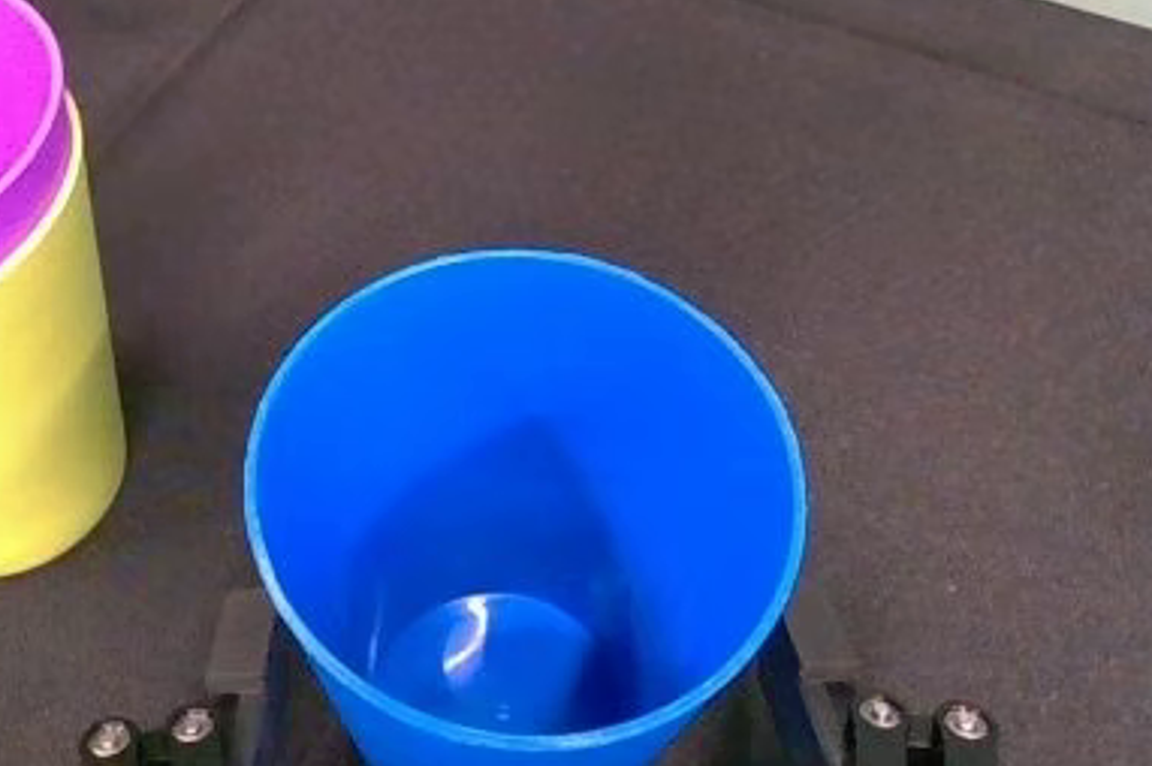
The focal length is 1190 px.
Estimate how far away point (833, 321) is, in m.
0.25
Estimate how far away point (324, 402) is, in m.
0.16
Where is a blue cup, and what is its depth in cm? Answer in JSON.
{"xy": [529, 481], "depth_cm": 18.0}
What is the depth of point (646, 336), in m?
0.16
